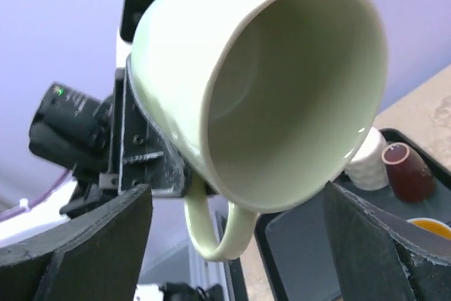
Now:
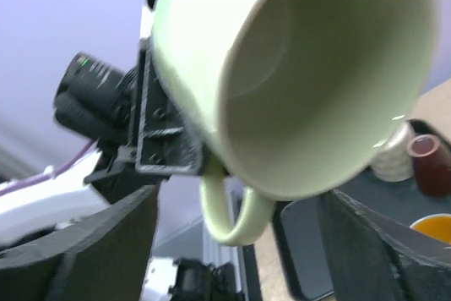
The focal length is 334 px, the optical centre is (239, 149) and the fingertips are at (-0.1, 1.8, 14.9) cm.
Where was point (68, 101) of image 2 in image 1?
[44, 130]
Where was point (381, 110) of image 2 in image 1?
[348, 124]
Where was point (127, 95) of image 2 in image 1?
[104, 123]
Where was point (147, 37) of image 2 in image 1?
[123, 67]
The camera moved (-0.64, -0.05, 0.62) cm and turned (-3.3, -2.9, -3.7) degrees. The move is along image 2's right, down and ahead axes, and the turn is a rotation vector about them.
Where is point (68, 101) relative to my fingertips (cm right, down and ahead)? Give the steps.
In image 1: (44, 130)
Lens distortion: small
Without the rotation = (44, 130) rotated by (3.3, 2.9, 3.7) degrees = (67, 100)
Disparity in x = 67 - 68 = -1 px, too small to triangulate
Estimated depth ~ 27.5 cm
Right of the camera ~ -14.2 cm
Down from the camera ~ -4.1 cm
From the fingertips = (right, down, depth) - fingertips = (-14.2, -4.1, 27.5) - (-0.1, 1.8, 14.9) = (-14.1, -5.9, 12.6) cm
Between the fingers? no
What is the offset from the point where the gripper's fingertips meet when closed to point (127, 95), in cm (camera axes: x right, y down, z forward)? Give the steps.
In image 1: (104, 123)
Lens distortion: small
Without the rotation = (104, 123) rotated by (3.3, 2.9, 3.7) degrees = (125, 96)
Disparity in x = 125 - 127 = -2 px, too small to triangulate
Estimated depth ~ 28.7 cm
Right of the camera ~ -9.8 cm
Down from the camera ~ -4.6 cm
From the fingertips = (right, down, depth) - fingertips = (-9.8, -4.6, 28.7) - (-0.1, 1.8, 14.9) = (-9.7, -6.4, 13.8) cm
Between the fingers? no
